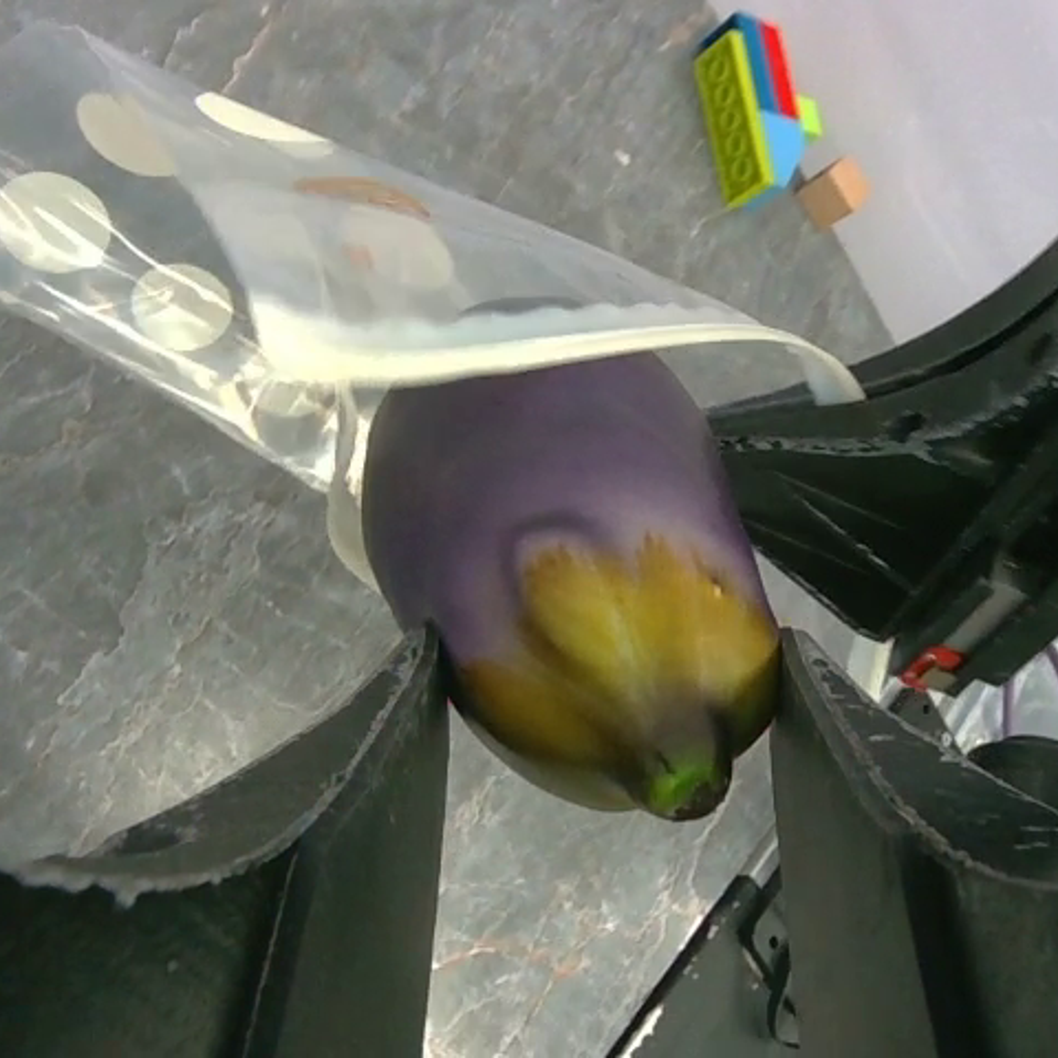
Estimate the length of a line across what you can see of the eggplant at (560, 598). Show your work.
Actual size ≈ 4.5 cm
Endpoints: (443, 639), (745, 536)
Size in pixels = √((745 − 443)² + (639 − 536)²) = 319 px
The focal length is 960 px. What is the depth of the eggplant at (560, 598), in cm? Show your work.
Distance = focal length × actual size ÷ size in pixels = 960 × 4.5 ÷ 319 = 13.5 cm
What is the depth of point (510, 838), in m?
0.393
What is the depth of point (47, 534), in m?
0.312
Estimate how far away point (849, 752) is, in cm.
9.5
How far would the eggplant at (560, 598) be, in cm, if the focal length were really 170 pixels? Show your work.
Distance = focal length × actual size ÷ size in pixels = 170 × 4.5 ÷ 319 = 2.4 cm
